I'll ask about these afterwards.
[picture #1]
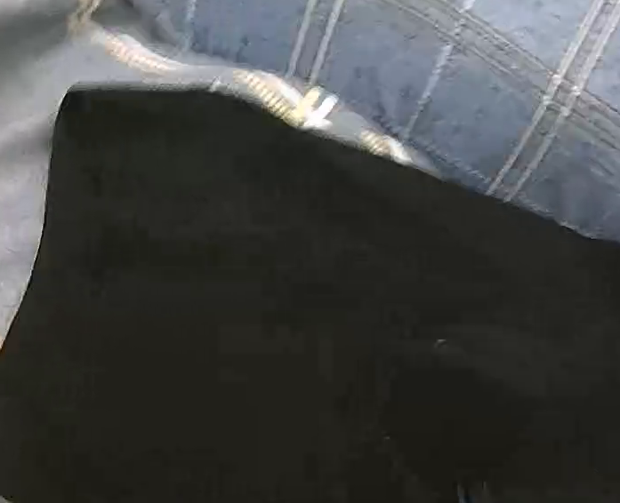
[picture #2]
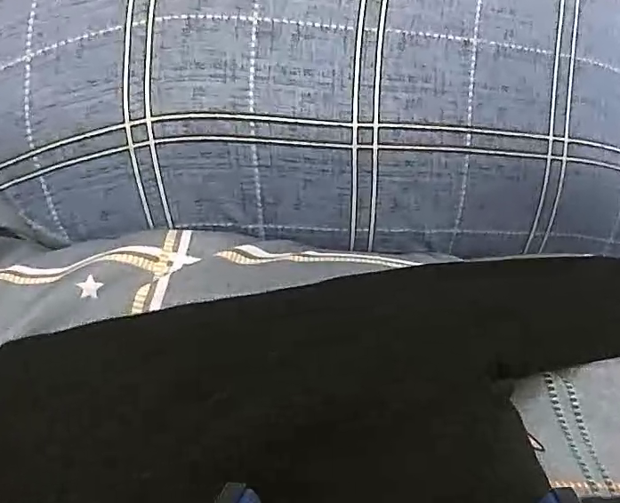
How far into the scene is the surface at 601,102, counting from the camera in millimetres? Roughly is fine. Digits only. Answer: 399
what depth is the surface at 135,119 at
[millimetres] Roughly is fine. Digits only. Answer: 354
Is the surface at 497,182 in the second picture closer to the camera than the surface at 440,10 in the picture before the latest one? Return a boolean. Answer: false
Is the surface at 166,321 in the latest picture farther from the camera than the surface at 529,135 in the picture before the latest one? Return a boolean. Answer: false
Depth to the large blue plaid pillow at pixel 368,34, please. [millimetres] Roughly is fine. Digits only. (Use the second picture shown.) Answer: 364
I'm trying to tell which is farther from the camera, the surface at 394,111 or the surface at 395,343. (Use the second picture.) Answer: surface at 394,111
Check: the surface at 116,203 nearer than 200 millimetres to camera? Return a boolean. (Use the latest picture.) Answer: false
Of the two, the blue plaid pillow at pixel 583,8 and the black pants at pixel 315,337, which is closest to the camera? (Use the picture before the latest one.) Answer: black pants
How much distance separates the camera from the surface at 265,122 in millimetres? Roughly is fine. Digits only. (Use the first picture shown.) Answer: 212
